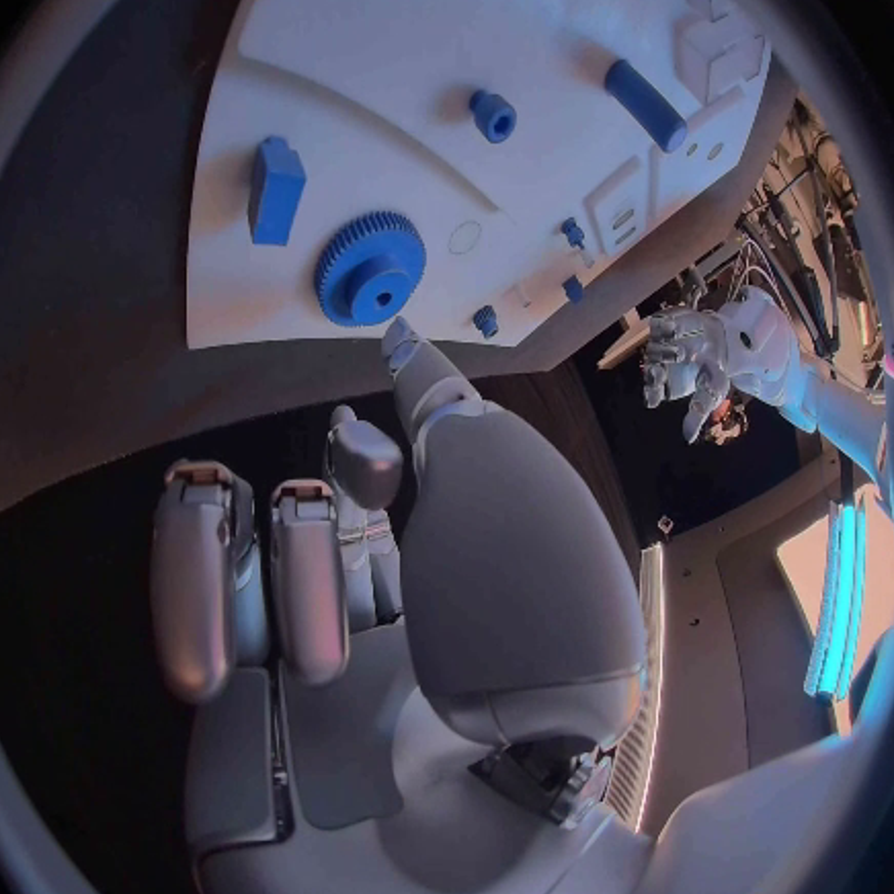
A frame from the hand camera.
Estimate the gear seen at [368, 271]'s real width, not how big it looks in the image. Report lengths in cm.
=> 5.7 cm
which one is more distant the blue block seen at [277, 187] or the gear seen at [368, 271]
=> The gear
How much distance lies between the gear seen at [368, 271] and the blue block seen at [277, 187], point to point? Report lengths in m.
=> 0.063 m
